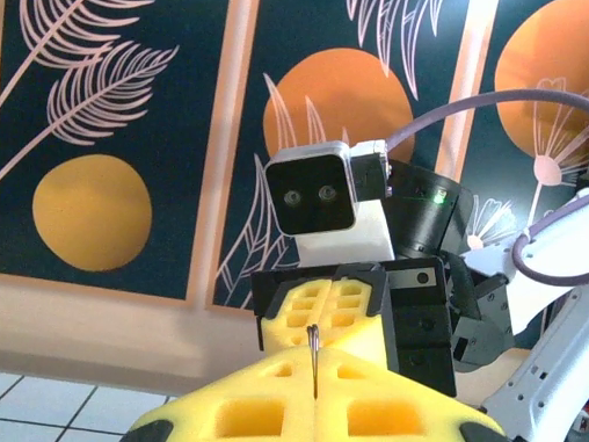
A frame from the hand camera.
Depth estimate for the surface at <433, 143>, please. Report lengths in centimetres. About 70.2 cm from the camera.
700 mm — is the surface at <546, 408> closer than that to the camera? yes
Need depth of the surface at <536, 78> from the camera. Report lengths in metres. Somewhere near 0.691 m.
